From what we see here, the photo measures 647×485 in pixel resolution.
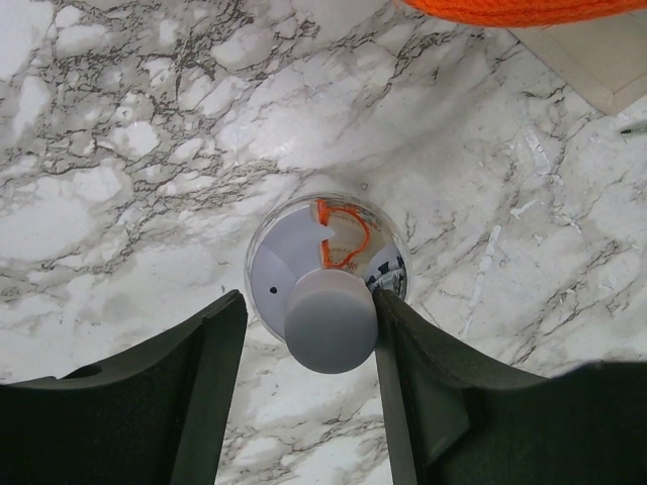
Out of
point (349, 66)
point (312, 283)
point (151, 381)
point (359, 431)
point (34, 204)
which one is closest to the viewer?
point (151, 381)

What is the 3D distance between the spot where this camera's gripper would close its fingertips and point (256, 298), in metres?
0.03

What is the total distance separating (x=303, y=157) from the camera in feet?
0.88

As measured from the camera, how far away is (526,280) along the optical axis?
293 mm

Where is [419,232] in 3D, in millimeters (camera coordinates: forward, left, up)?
(282, -65, 11)

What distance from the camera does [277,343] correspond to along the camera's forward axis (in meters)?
0.30

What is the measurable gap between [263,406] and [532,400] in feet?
1.00

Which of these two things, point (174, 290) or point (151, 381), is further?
point (174, 290)

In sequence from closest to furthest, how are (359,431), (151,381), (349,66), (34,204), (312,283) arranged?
(151,381), (312,283), (349,66), (34,204), (359,431)

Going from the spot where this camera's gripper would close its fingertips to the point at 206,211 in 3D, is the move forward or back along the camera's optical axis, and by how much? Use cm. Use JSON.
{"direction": "forward", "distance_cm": 12.7}

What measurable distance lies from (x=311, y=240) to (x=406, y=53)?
166mm

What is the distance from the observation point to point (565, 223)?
0.28m

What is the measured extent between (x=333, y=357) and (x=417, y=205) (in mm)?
175

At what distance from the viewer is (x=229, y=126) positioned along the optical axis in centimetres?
26.2

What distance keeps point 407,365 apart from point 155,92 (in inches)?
9.68

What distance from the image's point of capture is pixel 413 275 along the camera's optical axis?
291 millimetres

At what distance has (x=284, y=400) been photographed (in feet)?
1.04

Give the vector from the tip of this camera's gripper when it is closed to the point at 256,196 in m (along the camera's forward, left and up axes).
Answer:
(0.125, 0.042, 0.054)

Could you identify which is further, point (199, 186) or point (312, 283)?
point (199, 186)

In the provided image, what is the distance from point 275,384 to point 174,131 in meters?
0.20

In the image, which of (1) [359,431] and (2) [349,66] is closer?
(2) [349,66]

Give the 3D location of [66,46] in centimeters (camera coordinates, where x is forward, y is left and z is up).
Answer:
(24.8, 16.5, 12.7)

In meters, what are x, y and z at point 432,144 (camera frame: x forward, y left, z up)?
(0.267, -0.071, 0.069)

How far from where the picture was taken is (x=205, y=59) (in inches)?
9.89

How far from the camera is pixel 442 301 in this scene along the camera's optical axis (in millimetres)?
296

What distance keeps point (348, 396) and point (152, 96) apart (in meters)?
0.26

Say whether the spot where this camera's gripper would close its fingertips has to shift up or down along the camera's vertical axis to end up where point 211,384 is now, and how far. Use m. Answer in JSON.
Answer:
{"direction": "down", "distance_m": 0.018}
